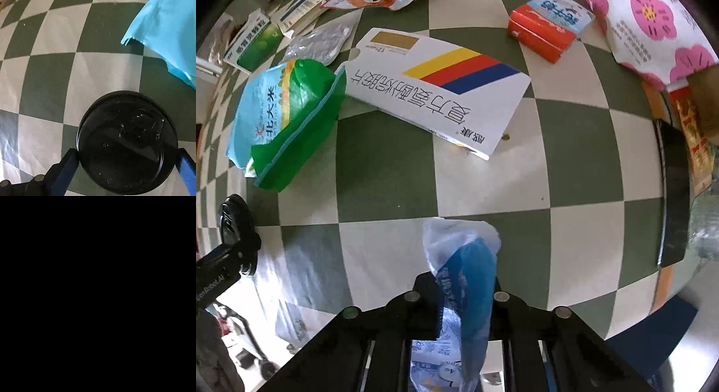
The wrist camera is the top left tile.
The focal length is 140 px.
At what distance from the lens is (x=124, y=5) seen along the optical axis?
186mm

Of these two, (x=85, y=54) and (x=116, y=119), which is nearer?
(x=116, y=119)

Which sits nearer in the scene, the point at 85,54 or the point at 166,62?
the point at 166,62

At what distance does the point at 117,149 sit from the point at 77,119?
3.21 inches

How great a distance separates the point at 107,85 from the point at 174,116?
0.093m

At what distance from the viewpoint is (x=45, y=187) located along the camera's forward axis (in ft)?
0.227

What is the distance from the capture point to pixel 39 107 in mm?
201

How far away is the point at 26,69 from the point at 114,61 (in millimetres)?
156

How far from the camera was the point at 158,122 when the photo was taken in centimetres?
10.7

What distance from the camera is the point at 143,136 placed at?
109 millimetres

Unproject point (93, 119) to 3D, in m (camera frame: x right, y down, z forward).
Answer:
(-0.004, 0.019, 0.120)

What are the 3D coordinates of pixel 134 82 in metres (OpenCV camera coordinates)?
(0.044, -0.019, 0.166)

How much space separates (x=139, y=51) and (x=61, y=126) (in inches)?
5.70

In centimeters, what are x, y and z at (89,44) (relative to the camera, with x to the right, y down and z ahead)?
(-1.5, -7.7, 19.0)

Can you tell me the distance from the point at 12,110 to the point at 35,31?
0.150m

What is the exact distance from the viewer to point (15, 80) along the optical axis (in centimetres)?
22.4

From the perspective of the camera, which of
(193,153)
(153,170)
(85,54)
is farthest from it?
(85,54)

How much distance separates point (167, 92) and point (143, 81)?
3.2cm

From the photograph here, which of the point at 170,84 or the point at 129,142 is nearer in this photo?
the point at 129,142

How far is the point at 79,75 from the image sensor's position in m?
0.187

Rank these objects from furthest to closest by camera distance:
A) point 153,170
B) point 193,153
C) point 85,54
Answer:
point 85,54, point 193,153, point 153,170

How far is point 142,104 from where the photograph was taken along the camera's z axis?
0.111 meters

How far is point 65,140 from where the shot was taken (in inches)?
7.20
